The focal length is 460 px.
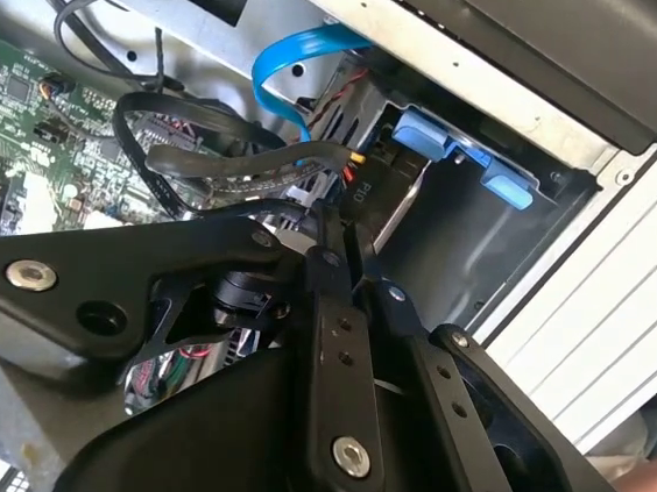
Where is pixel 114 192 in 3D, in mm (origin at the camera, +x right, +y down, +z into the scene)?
(-136, -34, 291)

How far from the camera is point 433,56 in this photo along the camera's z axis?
0.382ft

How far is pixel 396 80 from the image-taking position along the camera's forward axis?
5.64 inches

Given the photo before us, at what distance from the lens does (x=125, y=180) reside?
0.943ft

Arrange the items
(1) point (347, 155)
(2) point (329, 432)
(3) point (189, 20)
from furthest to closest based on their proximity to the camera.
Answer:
1. (3) point (189, 20)
2. (1) point (347, 155)
3. (2) point (329, 432)

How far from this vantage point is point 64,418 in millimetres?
64

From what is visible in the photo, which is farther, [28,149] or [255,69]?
[28,149]

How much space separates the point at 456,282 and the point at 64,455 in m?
0.161

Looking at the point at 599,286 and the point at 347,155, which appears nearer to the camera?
the point at 347,155

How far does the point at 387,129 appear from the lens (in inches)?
5.75

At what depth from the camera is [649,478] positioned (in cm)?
56.1

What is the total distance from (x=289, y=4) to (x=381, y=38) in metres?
0.075

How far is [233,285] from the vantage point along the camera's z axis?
0.350 feet

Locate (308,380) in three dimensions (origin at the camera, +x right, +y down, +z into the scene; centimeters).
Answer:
(-0.3, 2.3, 7.8)

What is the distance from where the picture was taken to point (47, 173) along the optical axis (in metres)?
0.286

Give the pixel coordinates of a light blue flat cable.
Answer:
[266, 68]

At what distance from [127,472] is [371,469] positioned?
0.033 m

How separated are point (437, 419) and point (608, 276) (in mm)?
312
